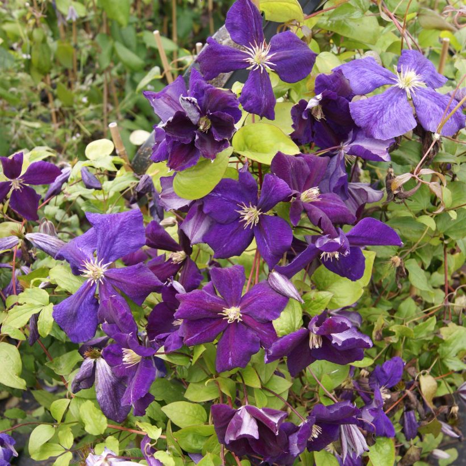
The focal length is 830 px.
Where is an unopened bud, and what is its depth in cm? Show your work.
Location: (283, 286)
Opposite edges: (269, 274), (303, 302)
Apparent span = √((303 - 269)² + (302 - 274)²) = 44 px
Real span ≈ 3.2 cm
Distance from the camera = focal length × real span / apparent span = 830 × 3.2 / 44 = 60.4 cm
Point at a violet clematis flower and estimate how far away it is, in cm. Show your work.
Location: (100, 272)
Opposite edges: (71, 340), (131, 211)
Apparent span = √((131 - 71)² + (340 - 211)²) = 142 px
Real span ≈ 10.8 cm
Distance from the camera = focal length × real span / apparent span = 830 × 10.8 / 142 = 63.1 cm
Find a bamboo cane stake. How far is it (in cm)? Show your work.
Location: (163, 57)
Opposite edges: (155, 30), (170, 82)
Apparent span = √((170 - 155)² + (82 - 30)²) = 54 px
Real span ≈ 6.0 cm
Distance from the camera = focal length × real span / apparent span = 830 × 6.0 / 54 = 92.2 cm
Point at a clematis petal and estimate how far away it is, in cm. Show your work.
Location: (384, 114)
Opposite edges: (351, 114), (412, 114)
Apparent span = 412 - 351 = 61 px
Real span ≈ 4.6 cm
Distance from the camera = focal length × real span / apparent span = 830 × 4.6 / 61 = 62.6 cm
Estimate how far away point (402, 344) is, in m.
0.766
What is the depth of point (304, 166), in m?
0.599
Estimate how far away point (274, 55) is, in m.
0.627
